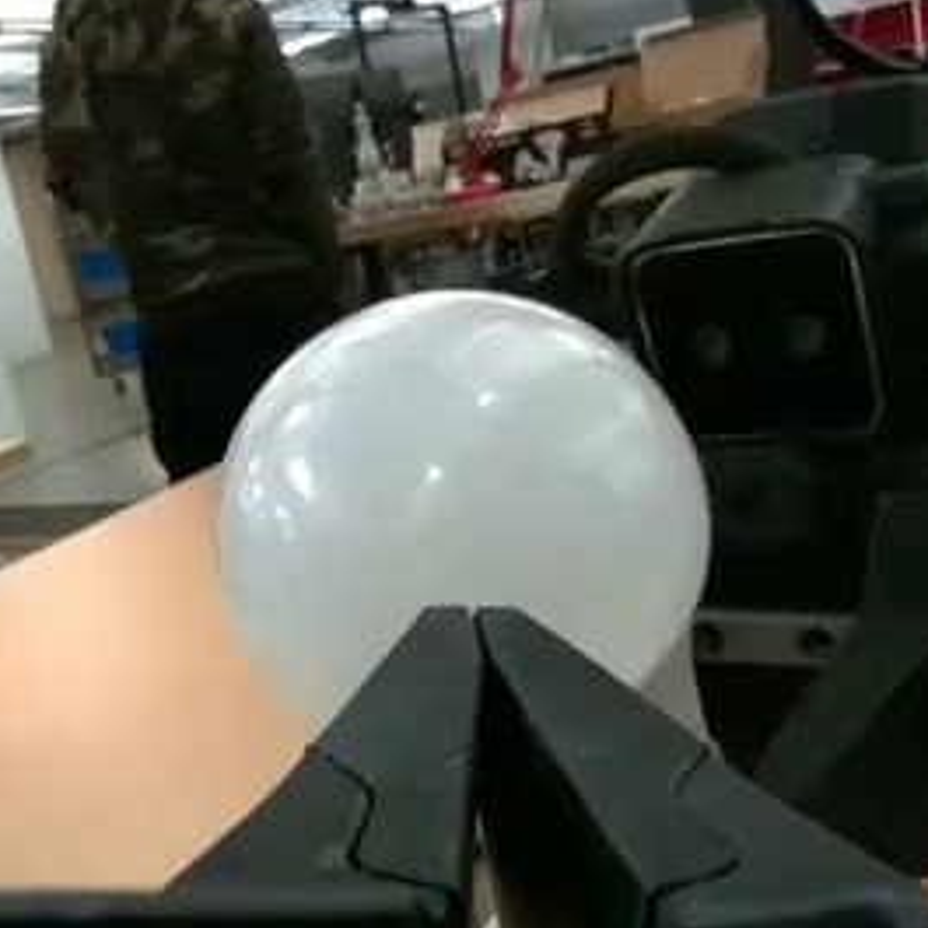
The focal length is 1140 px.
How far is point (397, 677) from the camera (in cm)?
8.7
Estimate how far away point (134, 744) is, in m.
0.712
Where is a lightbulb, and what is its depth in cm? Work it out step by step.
Position in the image: (467, 471)
Opposite edges: (218, 527), (703, 482)
Size in pixels = √((703 - 218)² + (527 - 482)²) = 487 px
Real size ≈ 6.1 cm
Depth = focal length × real size / size in pixels = 1140 × 6.1 / 487 = 14.3 cm
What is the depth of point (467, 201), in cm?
245.7
